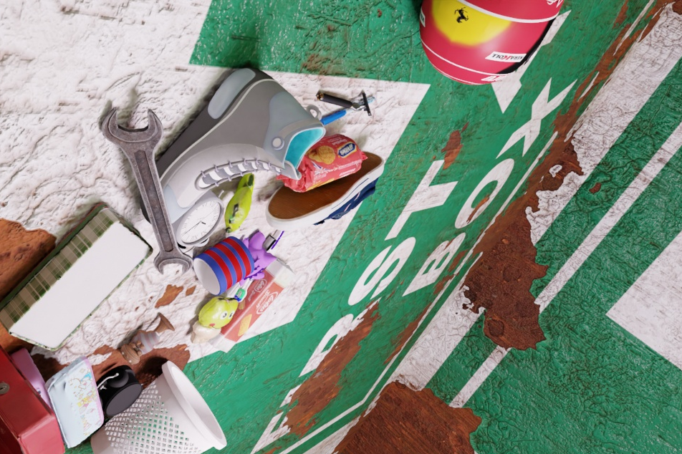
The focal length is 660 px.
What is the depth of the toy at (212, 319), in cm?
126.3
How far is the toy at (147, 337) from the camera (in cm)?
113.0
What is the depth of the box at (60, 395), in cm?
99.4
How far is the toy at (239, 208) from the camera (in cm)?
102.7
